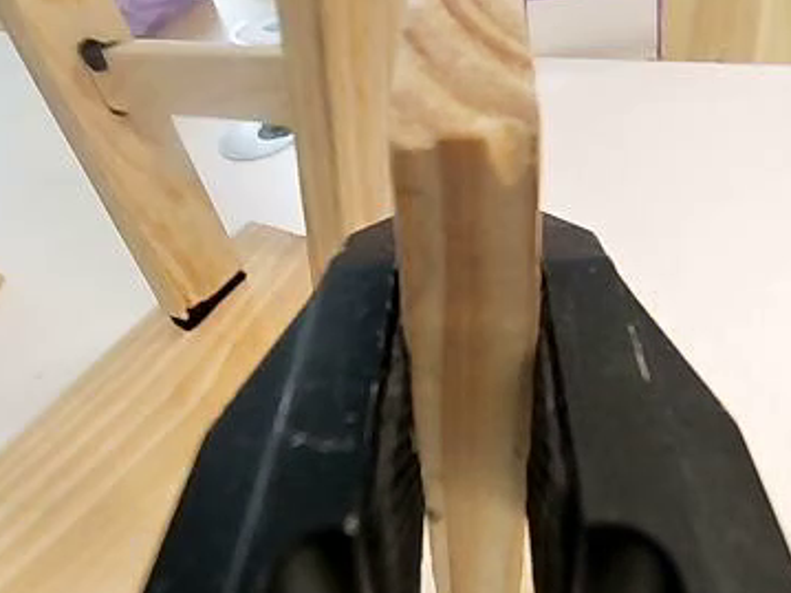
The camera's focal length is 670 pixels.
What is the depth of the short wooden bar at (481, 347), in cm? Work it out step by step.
True size ≈ 1.3 cm
Edge pixels: (408, 347), (534, 347)
Apparent size = 534 − 408 = 126 px
Distance from the camera = focal length × true size ÷ apparent size = 670 × 1.3 ÷ 126 = 6.9 cm
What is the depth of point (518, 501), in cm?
7.9
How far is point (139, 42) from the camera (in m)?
0.258
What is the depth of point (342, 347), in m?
0.065
